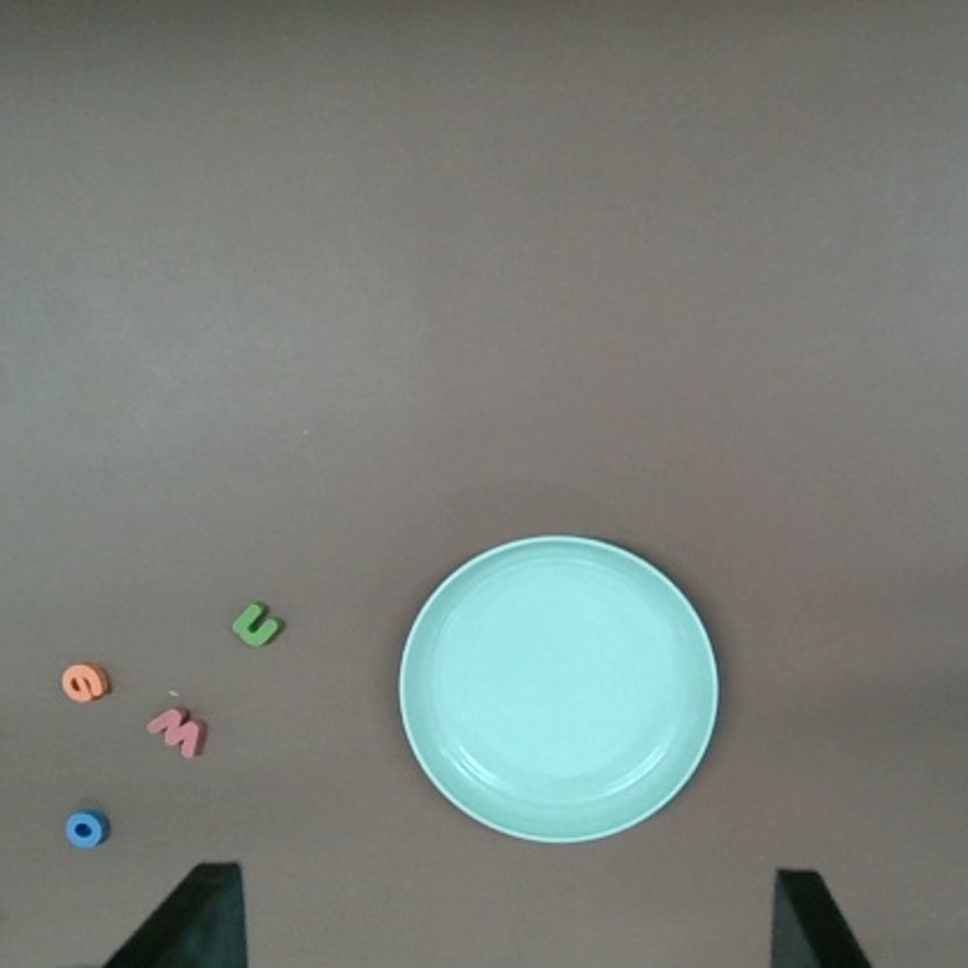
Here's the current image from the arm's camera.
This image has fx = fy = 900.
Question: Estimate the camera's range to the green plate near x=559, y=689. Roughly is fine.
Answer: ~23 inches.

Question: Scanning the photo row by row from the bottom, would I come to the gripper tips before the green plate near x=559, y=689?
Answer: Yep.

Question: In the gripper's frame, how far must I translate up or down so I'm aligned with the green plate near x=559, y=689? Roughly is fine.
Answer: Down: 3 inches.

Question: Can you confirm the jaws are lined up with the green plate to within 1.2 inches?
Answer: Nope.

